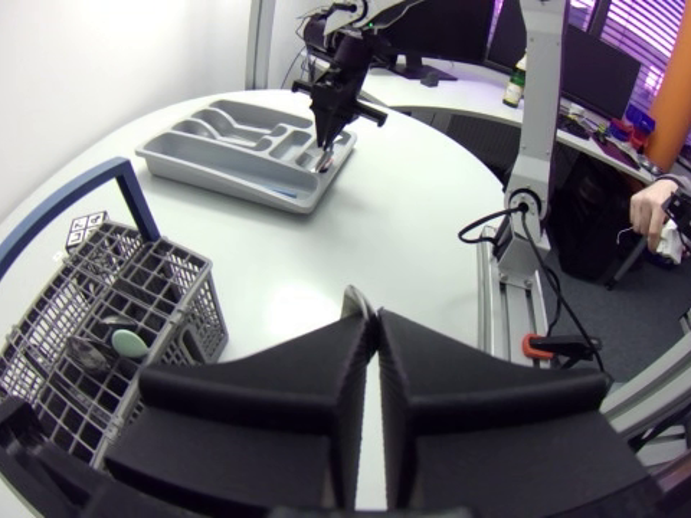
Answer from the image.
Prompt: Which is closer to the camera if you compare the basket at [98, 310] and the spot at [375, 272]? Reply in plain English.
Response: The basket at [98, 310] is closer to the camera.

Prompt: Please determine whether the spot at [425, 219] is closer to the camera than the spot at [449, 42]. Answer yes or no.
Response: Yes.

Prompt: From the camera, how far is the spot at [567, 212] (millimeters)? Reply in plain English.
Response: 1656 millimeters, roughly.

Prompt: Which of the spot at [298, 123] and the spot at [131, 405] is the camera farther from? Reply in plain English.
Response: I think the spot at [298, 123].

Prompt: Kindly provide the distance between the spot at [425, 219] and the basket at [98, 310]. [millimeters] Reply in plain English.
Response: Just about 475 millimeters.

Prompt: Estimate the camera's range to the spot at [518, 42]. [millimeters] Reply in plain English.
Response: It's roughly 1195 millimeters from the lens.

